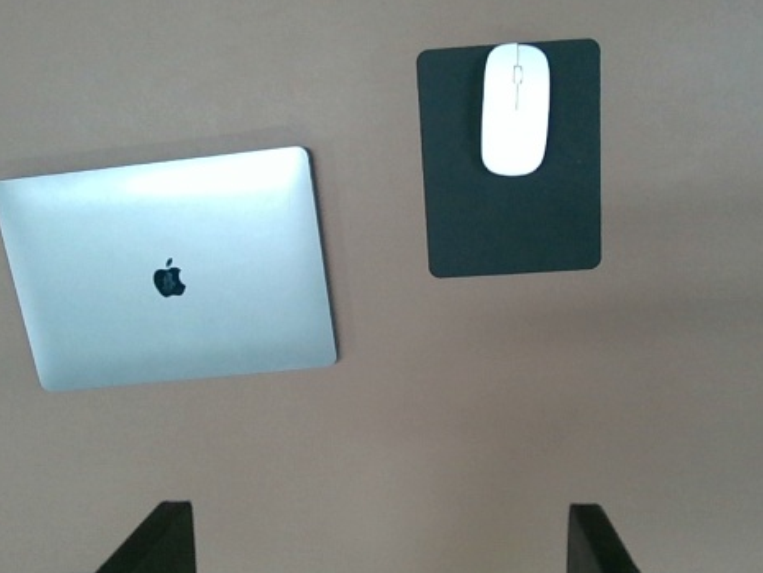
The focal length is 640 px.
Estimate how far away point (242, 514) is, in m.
0.679
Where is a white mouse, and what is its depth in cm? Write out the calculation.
Position in the image: (516, 112)
Edges: (511, 176), (519, 45)
Size in the image = √((519 - 511)² + (176 - 45)²) = 131 px
True size ≈ 11.2 cm
Distance from the camera = focal length · true size / size in the image = 640 · 11.2 / 131 = 54.7 cm
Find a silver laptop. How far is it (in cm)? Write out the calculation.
Position in the image: (176, 268)
Edges: (16, 290), (321, 254)
Size in the image = √((321 - 16)² + (290 - 254)²) = 307 px
True size ≈ 30.7 cm
Distance from the camera = focal length · true size / size in the image = 640 · 30.7 / 307 = 64.0 cm
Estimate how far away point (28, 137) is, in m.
0.593
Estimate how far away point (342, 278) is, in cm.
61.9
